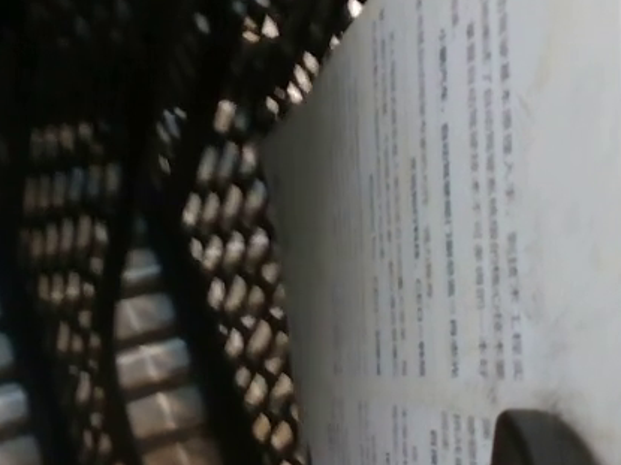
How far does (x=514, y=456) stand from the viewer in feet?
0.33

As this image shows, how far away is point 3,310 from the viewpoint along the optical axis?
1.297 feet

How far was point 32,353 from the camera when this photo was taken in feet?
1.30

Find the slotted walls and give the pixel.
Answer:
[111,265]

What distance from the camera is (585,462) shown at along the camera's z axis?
9.7 centimetres
